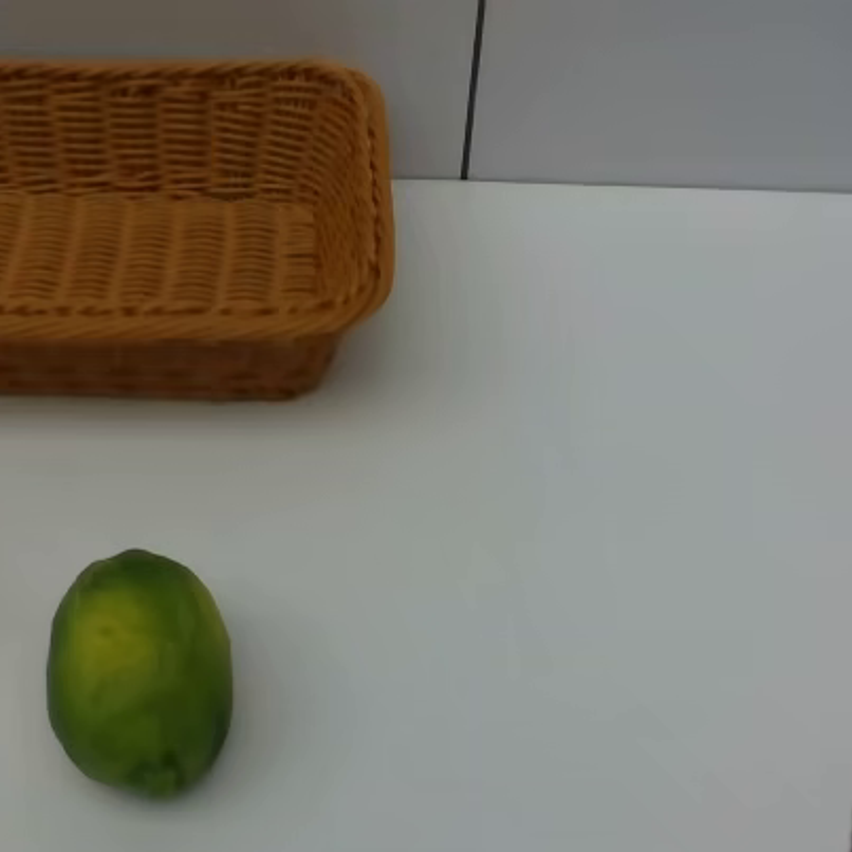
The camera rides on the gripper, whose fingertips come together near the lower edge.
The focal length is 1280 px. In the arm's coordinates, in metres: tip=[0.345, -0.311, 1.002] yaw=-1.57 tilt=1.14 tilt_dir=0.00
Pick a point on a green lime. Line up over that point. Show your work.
Green lime: pixel (140, 671)
Going straight down, the gripper lands: below the image
Gap right in the image ≈ -0.056 m
Gap up in the image ≈ 0.167 m
Image right, in the arm's axes = (cos(yaw), sin(yaw)) = (cos(-1.57), sin(-1.57)) = (0.001, -1.000)
Image up, in the arm's axes = (-sin(yaw), cos(yaw)) = (1.000, 0.001)
Move = gap right × image right + gap up × image up = -0.056 × (0.001, -1.000) + 0.167 × (1.000, 0.001) = (0.167, 0.056) m
Goal = tip + move = (0.345, -0.311) + (0.167, 0.056) = (0.512, -0.255) m
Distance to move = √(0.167² + 0.056²) = 0.176 m
Lined up already (within 0.02 m)? 0.176 ≥ 0.02, so no
